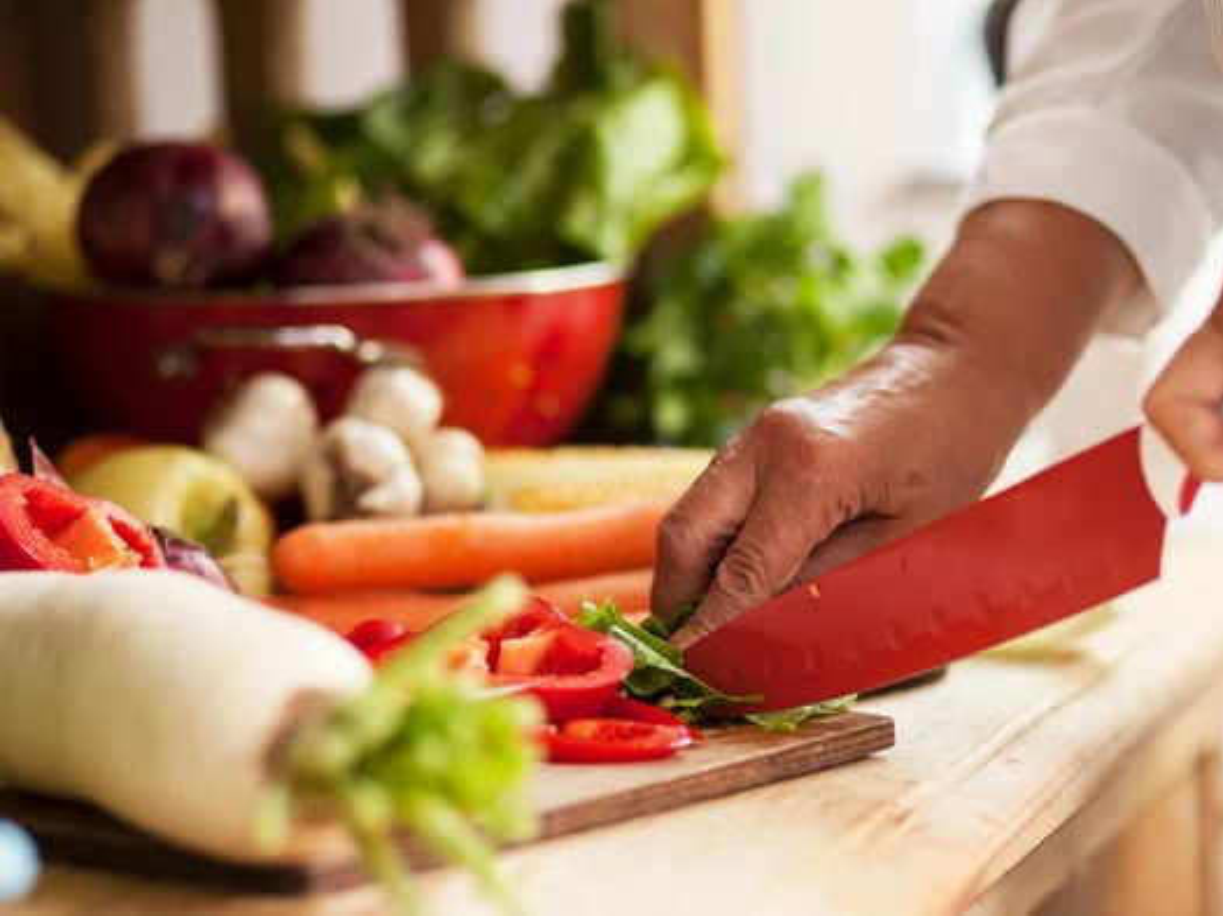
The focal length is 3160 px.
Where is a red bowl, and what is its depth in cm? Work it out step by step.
Location: (341, 334)
Edge pixels: (57, 353), (616, 339)
Span in the image = √((616 - 57)² + (353 - 339)²) = 559 px
Actual span ≈ 23.3 cm
Depth = focal length · actual span / span in the image = 3160 · 23.3 / 559 = 131.7 cm
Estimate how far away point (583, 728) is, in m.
0.955
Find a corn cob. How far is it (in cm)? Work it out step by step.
Location: (588, 474)
Edge pixels: (488, 481), (707, 464)
Span in the image = √((707 - 488)² + (481 - 464)²) = 220 px
Actual span ≈ 9.0 cm
Depth = focal length · actual span / span in the image = 3160 · 9.0 / 220 = 129.3 cm
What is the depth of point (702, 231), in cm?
154.3
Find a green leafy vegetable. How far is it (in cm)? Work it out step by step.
Location: (758, 318)
Edge pixels: (606, 416), (914, 238)
Span in the image = √((914 - 606)² + (416 - 238)²) = 356 px
Actual span ≈ 16.8 cm
Depth = focal length · actual span / span in the image = 3160 · 16.8 / 356 = 149.1 cm
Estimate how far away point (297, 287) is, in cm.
130.2
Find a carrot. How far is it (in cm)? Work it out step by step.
Location: (464, 548)
Edge pixels: (273, 562), (655, 534)
Span in the image = √((655 - 273)² + (562 - 534)²) = 383 px
Actual span ≈ 14.6 cm
Depth = focal length · actual span / span in the image = 3160 · 14.6 / 383 = 120.5 cm
